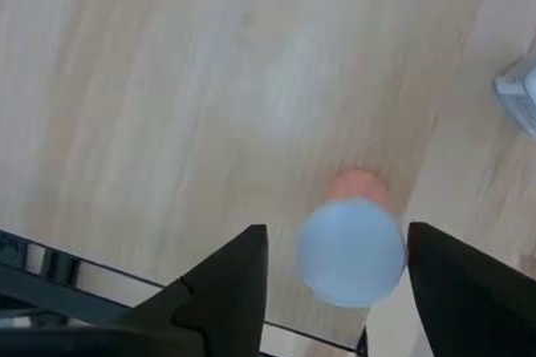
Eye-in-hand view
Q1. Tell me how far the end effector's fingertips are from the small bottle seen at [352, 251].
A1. 0.011 m

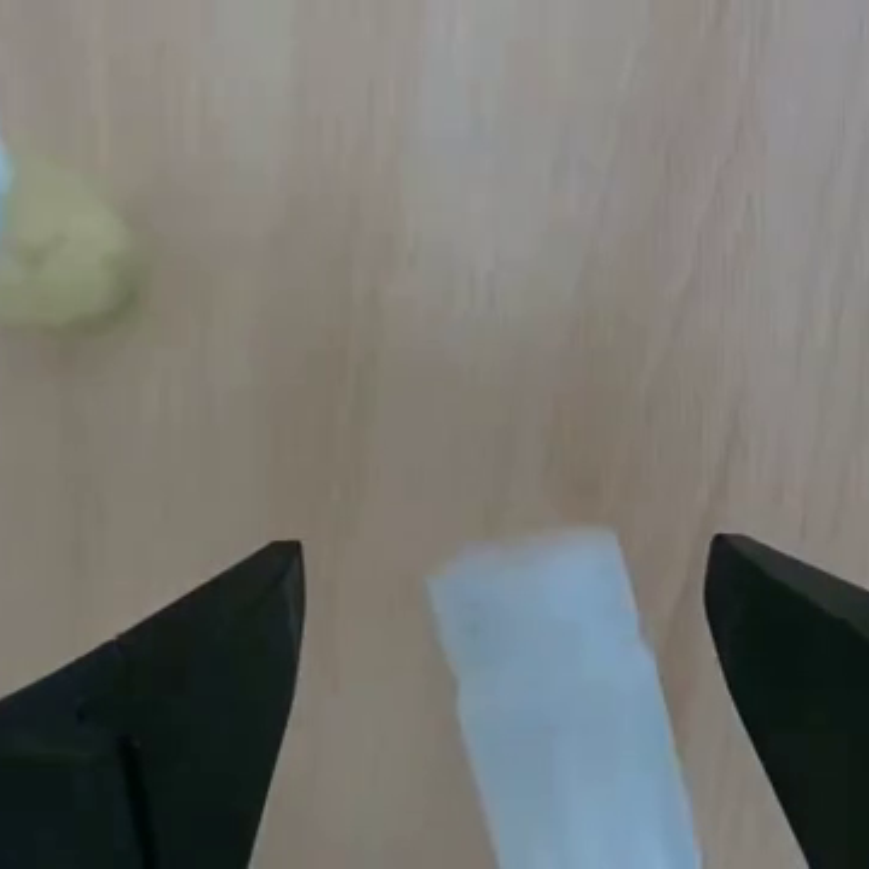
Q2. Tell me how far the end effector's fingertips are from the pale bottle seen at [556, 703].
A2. 0.050 m

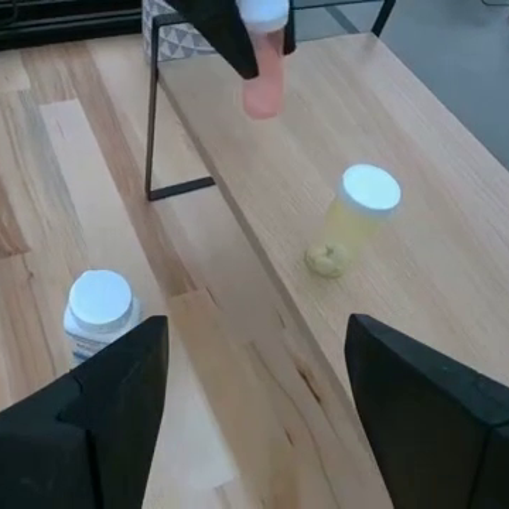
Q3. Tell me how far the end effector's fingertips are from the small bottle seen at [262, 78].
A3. 0.193 m

